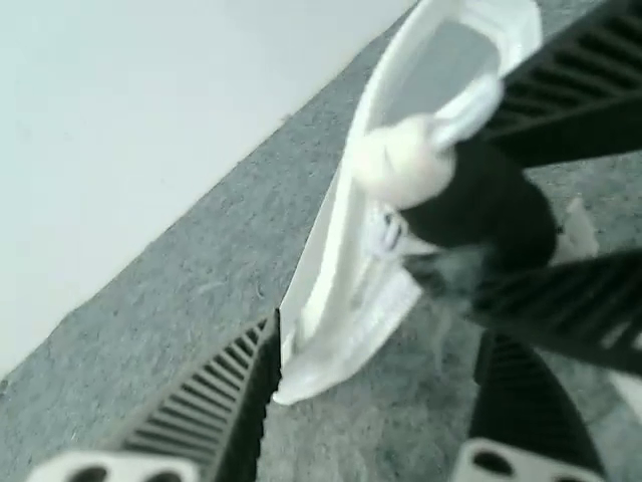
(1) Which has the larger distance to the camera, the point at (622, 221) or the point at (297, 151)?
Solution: The point at (297, 151).
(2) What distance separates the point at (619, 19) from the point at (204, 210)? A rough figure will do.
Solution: 396 millimetres.
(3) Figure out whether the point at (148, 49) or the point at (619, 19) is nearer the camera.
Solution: The point at (619, 19).
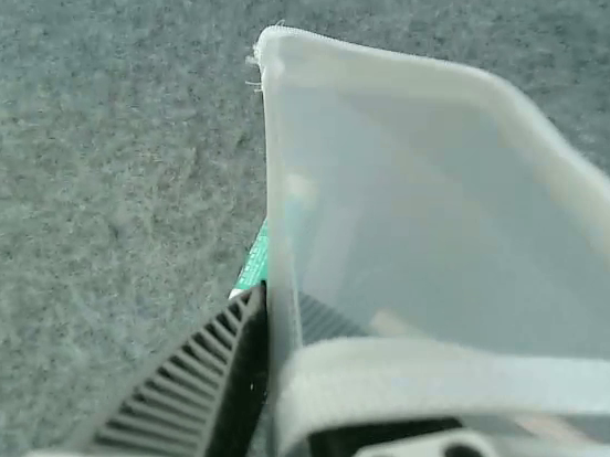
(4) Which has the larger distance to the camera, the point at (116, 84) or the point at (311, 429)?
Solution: The point at (116, 84).
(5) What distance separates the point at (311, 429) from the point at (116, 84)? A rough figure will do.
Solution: 252 millimetres.
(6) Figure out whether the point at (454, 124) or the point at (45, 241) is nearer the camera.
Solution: The point at (454, 124).
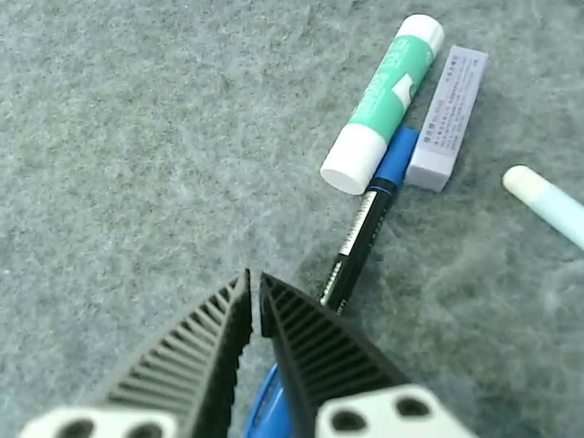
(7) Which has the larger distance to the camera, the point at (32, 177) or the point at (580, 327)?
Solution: The point at (32, 177).
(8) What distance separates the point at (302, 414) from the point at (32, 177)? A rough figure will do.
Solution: 187 millimetres.
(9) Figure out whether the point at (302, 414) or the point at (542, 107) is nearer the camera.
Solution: The point at (302, 414).
